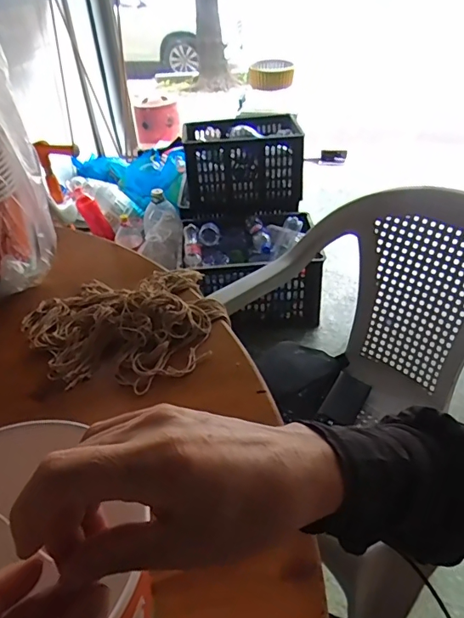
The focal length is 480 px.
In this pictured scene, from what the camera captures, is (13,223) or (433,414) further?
(13,223)

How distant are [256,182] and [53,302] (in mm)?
1280

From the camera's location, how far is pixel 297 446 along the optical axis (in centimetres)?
22.3

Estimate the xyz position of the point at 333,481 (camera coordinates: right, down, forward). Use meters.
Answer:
(0.047, 0.080, 0.221)

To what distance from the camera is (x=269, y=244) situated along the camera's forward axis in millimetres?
1637

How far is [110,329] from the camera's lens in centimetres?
57.9

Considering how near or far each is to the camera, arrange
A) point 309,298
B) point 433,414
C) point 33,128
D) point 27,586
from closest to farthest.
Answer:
point 27,586 → point 433,414 → point 309,298 → point 33,128

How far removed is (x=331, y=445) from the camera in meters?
0.233

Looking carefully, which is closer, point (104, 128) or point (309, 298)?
point (309, 298)

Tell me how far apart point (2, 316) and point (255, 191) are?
1.317 meters

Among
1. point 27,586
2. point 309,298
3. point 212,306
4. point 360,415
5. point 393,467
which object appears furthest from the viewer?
point 309,298

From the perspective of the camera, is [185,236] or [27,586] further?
[185,236]

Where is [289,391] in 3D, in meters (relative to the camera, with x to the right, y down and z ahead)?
(0.118, 0.170, 0.981)

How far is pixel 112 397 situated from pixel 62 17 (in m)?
2.193

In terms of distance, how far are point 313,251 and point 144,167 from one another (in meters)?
1.447

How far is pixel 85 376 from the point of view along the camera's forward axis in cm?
54.4

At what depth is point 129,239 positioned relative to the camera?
73.59 inches

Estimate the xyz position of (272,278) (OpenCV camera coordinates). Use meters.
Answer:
(0.083, -0.062, 0.987)

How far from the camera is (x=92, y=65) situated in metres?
2.508

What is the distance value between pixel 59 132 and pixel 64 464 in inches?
104.64

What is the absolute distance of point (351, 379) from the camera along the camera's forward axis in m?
1.010

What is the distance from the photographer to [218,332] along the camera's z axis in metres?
0.596

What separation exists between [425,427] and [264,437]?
134 mm
